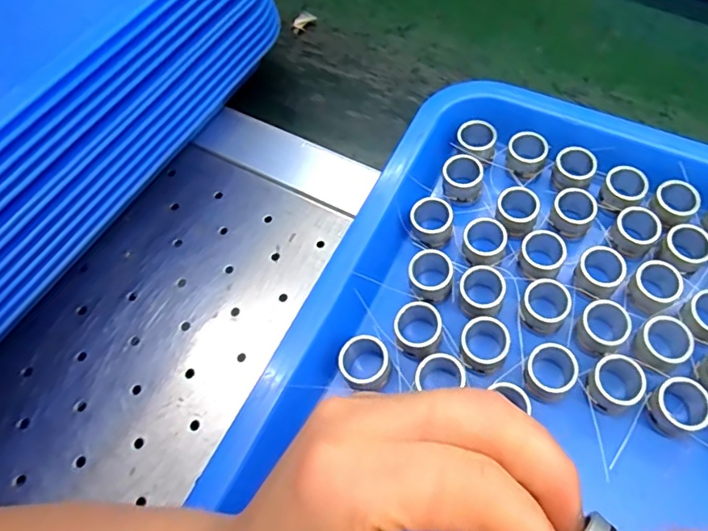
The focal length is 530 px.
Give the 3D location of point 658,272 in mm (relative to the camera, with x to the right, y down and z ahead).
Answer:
(172, 4, 278)

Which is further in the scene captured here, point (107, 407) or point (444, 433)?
point (107, 407)

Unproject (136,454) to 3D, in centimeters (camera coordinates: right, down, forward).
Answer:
(-10.7, 9.4, 29.7)

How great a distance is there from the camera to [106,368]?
0.32m

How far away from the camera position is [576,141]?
0.31 meters

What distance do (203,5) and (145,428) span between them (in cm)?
23.4

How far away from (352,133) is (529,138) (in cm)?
12.5

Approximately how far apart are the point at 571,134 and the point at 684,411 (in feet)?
0.56

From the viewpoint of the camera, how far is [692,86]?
1.179 ft

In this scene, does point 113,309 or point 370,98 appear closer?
point 113,309

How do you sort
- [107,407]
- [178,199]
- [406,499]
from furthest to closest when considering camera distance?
[178,199]
[107,407]
[406,499]

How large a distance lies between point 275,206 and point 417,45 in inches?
7.21

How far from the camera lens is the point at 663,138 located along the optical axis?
0.30 meters

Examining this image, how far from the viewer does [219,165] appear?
0.37 m

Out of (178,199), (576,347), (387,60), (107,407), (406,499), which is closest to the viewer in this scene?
(406,499)

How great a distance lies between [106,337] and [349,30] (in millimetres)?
287

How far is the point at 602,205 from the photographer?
30.6cm

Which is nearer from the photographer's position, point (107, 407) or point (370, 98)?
point (107, 407)

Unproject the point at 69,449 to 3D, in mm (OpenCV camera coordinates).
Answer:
(-140, 91, 301)

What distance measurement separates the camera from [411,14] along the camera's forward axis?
0.43 m

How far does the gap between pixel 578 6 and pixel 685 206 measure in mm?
235

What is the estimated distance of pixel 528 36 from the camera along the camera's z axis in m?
0.40

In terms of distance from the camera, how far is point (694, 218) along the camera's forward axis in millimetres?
283
